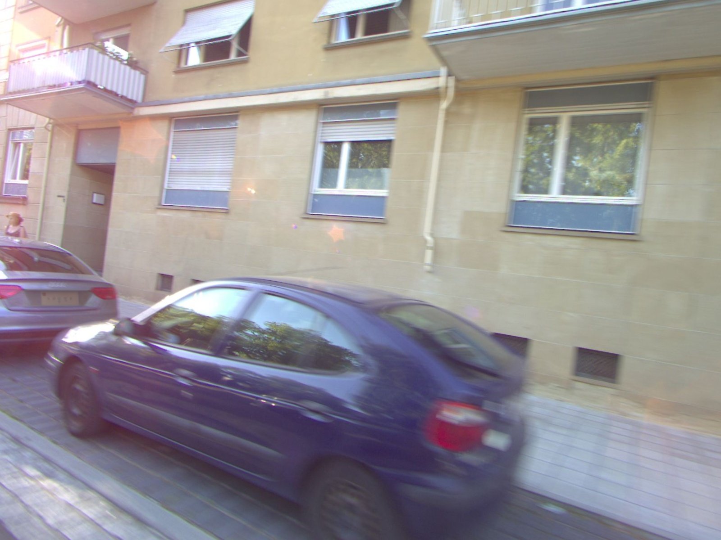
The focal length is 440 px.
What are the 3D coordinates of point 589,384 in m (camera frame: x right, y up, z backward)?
(3.20, -1.55, -6.01)

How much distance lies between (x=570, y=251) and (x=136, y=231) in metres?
10.1

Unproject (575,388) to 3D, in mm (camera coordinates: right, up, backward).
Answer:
(3045, -1613, -6096)

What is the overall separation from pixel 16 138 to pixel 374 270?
14.3m

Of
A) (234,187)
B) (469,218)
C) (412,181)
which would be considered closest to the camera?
(469,218)

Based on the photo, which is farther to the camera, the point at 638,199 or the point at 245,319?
the point at 638,199

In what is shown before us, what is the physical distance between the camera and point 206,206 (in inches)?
411

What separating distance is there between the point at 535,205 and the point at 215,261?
6758mm

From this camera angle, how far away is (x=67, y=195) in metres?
13.3

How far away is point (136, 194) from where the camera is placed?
11.6 meters

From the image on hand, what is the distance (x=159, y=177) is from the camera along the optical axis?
36.7ft

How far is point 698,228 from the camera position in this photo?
18.0ft

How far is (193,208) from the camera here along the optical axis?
1062 cm

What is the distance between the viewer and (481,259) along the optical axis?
6918 millimetres

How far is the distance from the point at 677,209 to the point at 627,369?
6.99 feet

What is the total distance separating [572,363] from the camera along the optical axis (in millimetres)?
6138

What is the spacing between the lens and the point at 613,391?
585 centimetres

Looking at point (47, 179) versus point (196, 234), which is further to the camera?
point (47, 179)

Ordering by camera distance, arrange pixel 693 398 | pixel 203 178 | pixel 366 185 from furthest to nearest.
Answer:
pixel 203 178 → pixel 366 185 → pixel 693 398

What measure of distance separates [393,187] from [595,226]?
3.30 metres

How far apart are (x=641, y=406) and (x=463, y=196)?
384 cm

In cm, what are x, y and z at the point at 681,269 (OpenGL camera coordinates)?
(417, 1, -557)

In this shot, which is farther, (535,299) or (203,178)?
(203,178)
